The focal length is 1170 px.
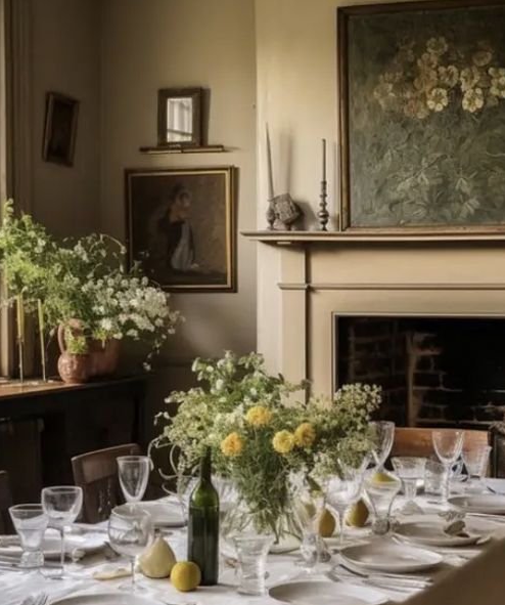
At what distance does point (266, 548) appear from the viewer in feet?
7.24

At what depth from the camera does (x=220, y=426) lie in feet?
8.13

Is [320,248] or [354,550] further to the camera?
[320,248]

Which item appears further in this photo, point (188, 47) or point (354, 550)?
point (188, 47)

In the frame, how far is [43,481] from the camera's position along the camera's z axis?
15.6ft

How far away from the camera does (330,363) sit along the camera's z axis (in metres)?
5.08

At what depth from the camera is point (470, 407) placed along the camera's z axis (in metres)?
5.51

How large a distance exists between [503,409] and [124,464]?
3147 mm

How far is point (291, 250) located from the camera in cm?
511

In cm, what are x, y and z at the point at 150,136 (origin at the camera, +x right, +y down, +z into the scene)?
(-49, -80, 568)

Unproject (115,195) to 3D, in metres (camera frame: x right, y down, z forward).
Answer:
(-0.67, -0.52, 5.74)

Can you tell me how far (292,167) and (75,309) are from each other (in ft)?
3.74

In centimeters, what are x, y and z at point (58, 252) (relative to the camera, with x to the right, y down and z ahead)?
(-80, -21, 481)

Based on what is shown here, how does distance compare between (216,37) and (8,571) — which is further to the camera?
(216,37)

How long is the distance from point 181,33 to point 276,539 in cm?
355

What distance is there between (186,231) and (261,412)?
10.5 feet

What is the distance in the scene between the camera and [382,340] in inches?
216

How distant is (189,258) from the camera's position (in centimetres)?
557

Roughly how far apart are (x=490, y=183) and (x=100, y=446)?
199 centimetres

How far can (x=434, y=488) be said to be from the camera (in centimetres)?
315

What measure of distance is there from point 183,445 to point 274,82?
2.91 metres
